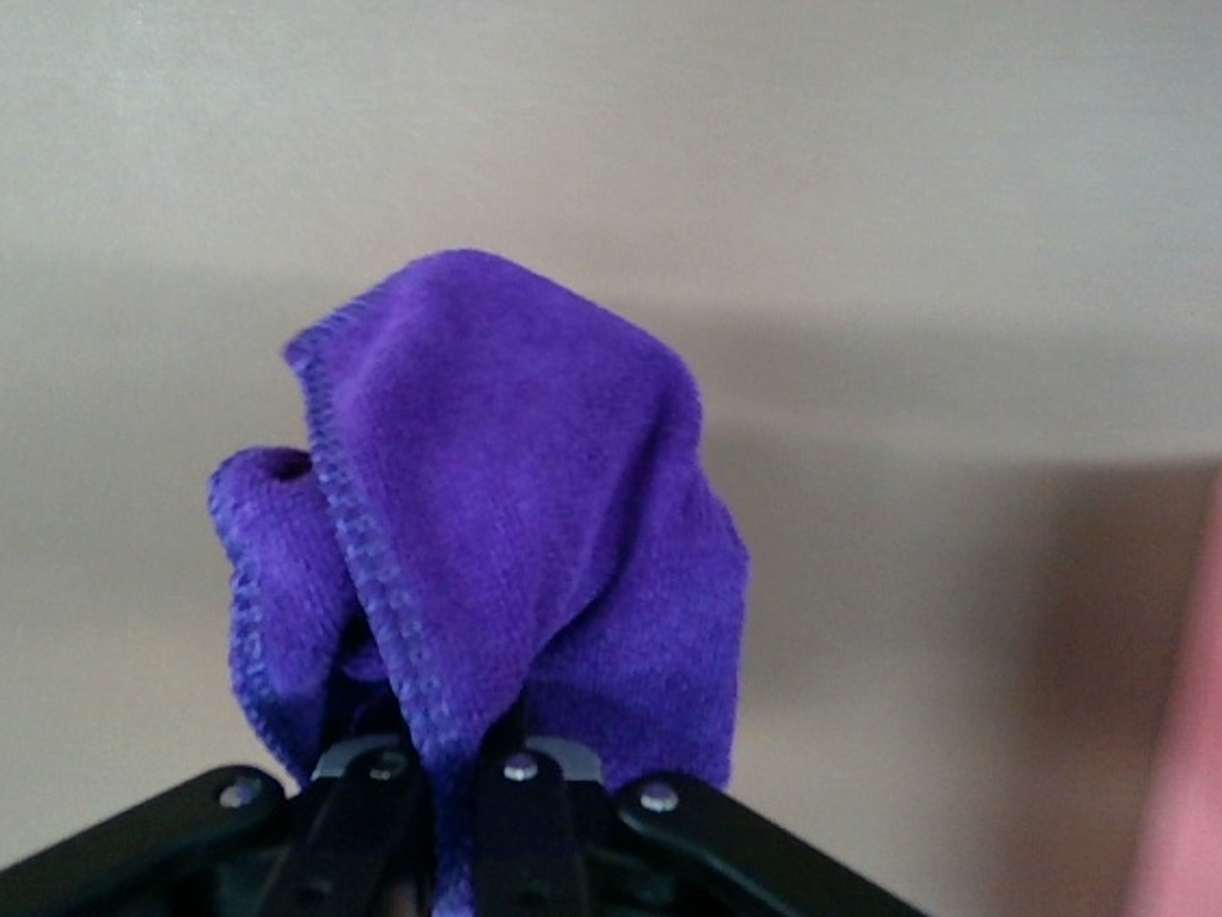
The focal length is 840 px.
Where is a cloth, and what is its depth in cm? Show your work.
Location: (497, 532)
Edge pixels: (236, 691), (696, 457)
Size in pixels = sqrt((696 - 236)**2 + (691 - 457)**2) = 516 px
True size ~ 9.4 cm
Distance = focal length * true size / size in pixels = 840 * 9.4 / 516 = 15.3 cm
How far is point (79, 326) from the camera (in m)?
0.300
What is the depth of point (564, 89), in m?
0.271
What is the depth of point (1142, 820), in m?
0.314
